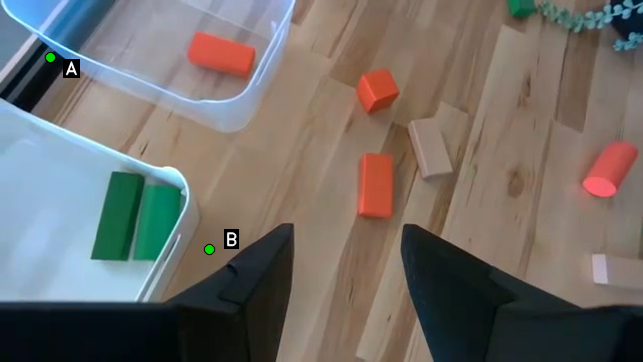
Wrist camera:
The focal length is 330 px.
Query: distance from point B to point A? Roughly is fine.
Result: It's about 23 cm.
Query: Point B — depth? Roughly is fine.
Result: The depth is 29 cm.
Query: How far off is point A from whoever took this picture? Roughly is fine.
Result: About 30 cm from the camera.
